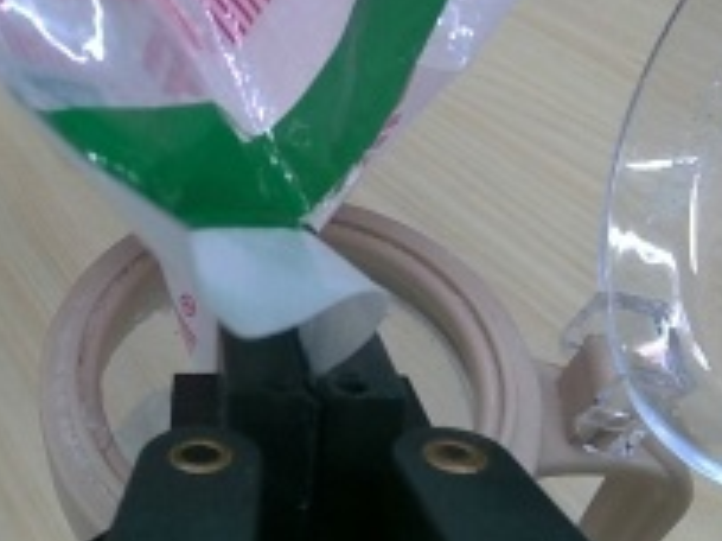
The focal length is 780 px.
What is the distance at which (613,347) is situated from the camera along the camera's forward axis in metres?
0.117

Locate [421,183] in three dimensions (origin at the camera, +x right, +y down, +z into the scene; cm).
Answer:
(2.2, -3.3, 30.6)

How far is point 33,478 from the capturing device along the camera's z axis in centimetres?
19.7

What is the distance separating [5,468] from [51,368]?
0.103 meters

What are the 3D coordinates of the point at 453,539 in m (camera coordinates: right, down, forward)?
(0.007, 0.021, 0.063)

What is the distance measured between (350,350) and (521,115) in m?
0.275

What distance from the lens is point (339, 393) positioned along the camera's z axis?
0.081 m

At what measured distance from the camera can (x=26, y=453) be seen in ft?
0.662

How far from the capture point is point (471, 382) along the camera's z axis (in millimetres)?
132

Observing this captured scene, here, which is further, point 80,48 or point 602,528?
point 602,528

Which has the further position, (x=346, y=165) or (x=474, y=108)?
(x=474, y=108)

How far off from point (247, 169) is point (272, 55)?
0.014 m

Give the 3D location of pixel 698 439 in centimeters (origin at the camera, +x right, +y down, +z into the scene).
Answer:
(4.1, 2.1, 10.6)

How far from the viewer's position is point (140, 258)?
0.126 m

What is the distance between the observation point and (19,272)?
0.805ft

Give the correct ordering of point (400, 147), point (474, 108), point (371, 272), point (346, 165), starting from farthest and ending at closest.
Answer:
point (474, 108) → point (400, 147) → point (371, 272) → point (346, 165)

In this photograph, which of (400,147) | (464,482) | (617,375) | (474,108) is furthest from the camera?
(474,108)

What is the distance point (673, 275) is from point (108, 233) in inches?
7.68

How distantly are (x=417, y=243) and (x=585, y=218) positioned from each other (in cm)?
17.9

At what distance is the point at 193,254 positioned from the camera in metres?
0.091

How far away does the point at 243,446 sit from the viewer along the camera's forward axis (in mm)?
72

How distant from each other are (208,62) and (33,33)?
20 mm

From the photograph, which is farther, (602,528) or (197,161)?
(602,528)
